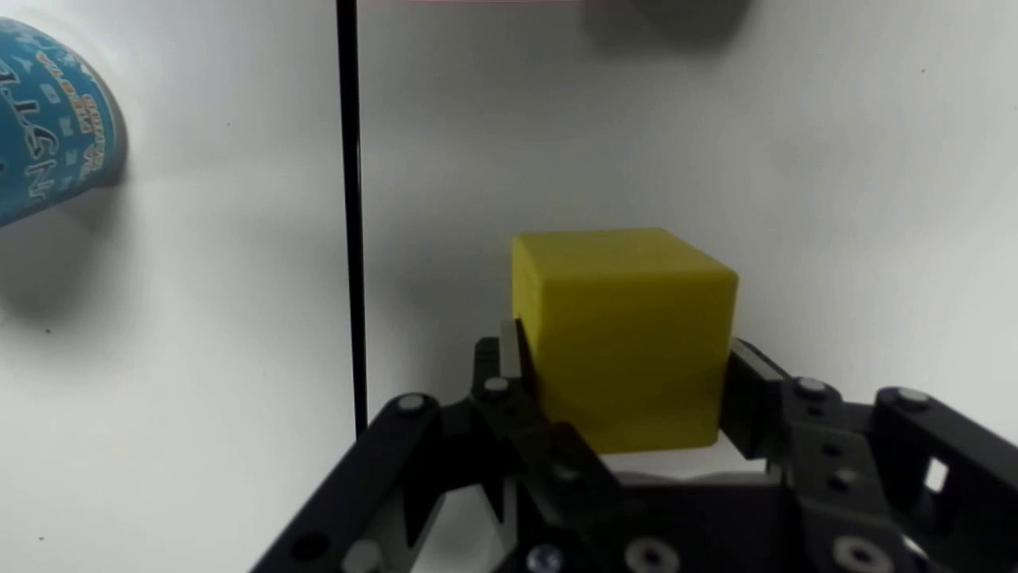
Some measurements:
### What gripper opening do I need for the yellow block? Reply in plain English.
A grasp on the yellow block requires a jaw opening of about 0.052m.

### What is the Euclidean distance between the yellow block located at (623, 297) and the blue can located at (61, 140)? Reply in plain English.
The distance from the yellow block located at (623, 297) to the blue can located at (61, 140) is 0.188m.

